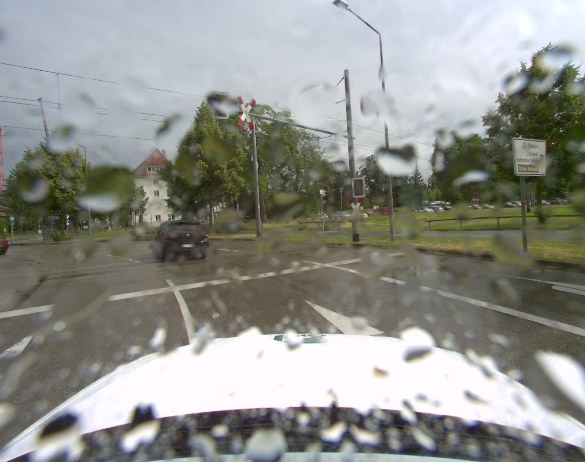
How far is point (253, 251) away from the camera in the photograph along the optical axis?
48.3 ft

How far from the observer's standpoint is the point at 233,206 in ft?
140

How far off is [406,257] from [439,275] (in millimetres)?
2862

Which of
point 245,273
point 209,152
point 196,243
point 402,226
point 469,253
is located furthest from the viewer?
point 209,152

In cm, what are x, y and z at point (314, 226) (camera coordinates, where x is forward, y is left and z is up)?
(3080, -216, 48)

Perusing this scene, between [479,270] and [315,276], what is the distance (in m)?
3.87

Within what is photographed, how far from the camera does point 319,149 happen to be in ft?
146

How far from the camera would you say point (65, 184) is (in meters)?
33.1

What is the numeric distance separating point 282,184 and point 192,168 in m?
21.7

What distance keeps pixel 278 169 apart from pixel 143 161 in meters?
45.5

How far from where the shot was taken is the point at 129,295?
6862mm

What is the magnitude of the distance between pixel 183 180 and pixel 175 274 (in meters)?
17.8

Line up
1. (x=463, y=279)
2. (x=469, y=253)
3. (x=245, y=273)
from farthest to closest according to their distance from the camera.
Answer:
1. (x=469, y=253)
2. (x=245, y=273)
3. (x=463, y=279)

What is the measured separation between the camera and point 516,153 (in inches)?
363

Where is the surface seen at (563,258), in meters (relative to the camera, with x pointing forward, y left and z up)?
(7.94, -6.74, -0.67)

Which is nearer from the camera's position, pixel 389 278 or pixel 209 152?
pixel 389 278

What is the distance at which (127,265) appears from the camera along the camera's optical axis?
1168 centimetres

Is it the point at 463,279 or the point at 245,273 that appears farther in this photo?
the point at 245,273

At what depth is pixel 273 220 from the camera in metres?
42.7

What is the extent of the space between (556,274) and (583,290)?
4.49 ft

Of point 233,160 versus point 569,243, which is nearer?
point 569,243

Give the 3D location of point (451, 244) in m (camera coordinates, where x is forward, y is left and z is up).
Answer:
(11.70, -5.83, -0.49)

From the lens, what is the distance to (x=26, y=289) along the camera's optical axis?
8.04 meters
